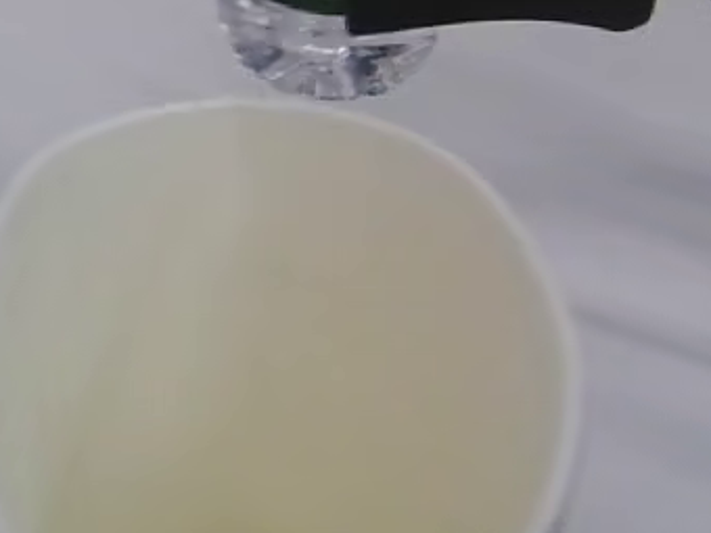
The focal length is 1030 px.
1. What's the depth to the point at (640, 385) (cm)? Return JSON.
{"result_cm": 29}
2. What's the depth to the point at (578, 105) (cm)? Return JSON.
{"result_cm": 46}
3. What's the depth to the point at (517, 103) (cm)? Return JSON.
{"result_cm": 45}
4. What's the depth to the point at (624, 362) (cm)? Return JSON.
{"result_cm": 30}
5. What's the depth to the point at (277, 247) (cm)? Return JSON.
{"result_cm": 13}
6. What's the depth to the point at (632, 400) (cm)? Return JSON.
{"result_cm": 28}
